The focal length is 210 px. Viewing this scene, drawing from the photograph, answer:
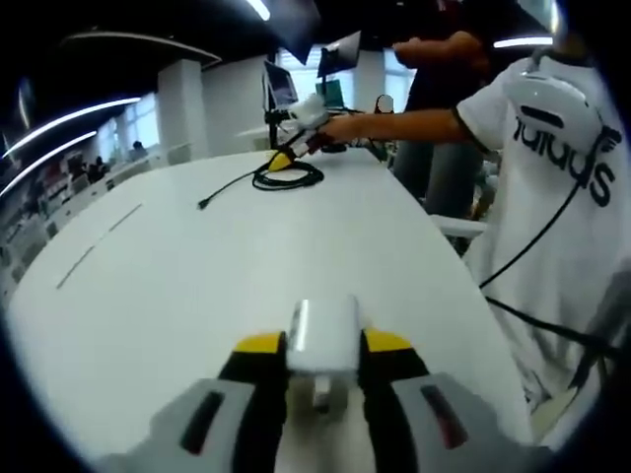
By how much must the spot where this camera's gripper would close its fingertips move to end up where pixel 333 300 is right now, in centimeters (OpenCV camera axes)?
(1.1, -0.9, 0.5)

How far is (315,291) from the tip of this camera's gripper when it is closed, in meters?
0.035

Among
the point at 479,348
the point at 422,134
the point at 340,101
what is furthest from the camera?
the point at 340,101

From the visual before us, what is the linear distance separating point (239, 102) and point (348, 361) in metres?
5.038

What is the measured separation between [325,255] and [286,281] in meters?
0.047

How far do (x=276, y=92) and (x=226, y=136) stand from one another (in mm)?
4239

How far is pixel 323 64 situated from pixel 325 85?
27.8 cm

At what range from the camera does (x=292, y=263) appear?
0.187 metres

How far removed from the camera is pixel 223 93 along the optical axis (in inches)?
137.77

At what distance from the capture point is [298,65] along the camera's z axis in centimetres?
343.2

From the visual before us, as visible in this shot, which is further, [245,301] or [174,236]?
[174,236]

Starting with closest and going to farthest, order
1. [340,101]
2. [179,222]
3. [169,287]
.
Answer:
[169,287] < [179,222] < [340,101]

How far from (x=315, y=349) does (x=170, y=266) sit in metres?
0.187

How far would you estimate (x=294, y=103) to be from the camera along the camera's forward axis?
1.311 feet

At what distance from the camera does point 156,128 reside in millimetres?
2963

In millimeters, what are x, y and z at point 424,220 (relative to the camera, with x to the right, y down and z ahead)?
(136, -21, 247)

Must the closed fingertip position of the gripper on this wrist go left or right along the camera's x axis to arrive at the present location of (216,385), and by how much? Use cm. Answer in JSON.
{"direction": "left", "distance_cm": 3.5}

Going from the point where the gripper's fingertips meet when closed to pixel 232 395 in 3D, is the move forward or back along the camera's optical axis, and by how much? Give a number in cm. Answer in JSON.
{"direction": "back", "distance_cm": 7.3}

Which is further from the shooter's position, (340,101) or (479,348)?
(340,101)

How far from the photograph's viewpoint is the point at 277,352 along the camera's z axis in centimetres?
8.7

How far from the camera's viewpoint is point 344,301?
128 mm

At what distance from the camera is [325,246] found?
206mm

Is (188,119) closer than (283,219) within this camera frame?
No

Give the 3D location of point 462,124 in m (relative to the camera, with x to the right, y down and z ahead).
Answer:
(0.291, -0.227, 0.303)

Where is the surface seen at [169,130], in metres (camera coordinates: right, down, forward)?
(-3.054, -2.137, 2.976)

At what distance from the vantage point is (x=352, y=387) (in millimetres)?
92

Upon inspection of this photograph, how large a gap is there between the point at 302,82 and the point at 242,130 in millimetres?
1730
